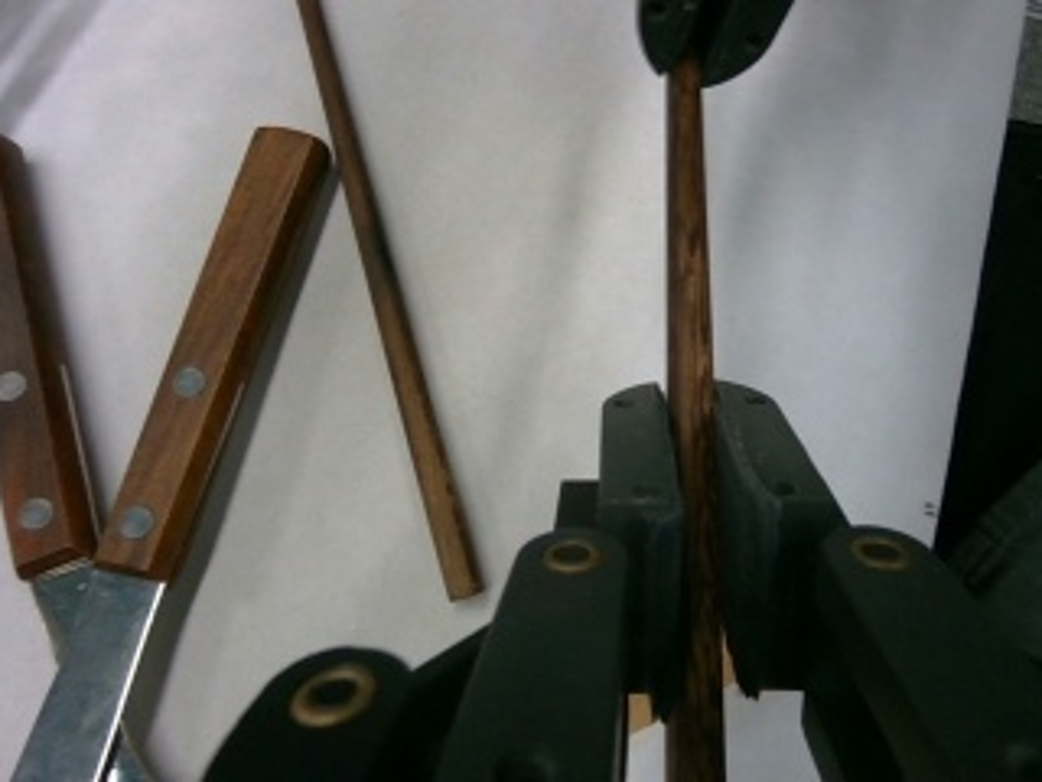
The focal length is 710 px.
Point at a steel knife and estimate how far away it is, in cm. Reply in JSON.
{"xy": [148, 529], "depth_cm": 13.0}
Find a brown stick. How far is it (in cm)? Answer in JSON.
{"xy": [379, 259], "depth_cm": 15.8}
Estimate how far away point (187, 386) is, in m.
0.14
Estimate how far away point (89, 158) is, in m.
0.16
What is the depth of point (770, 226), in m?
0.17
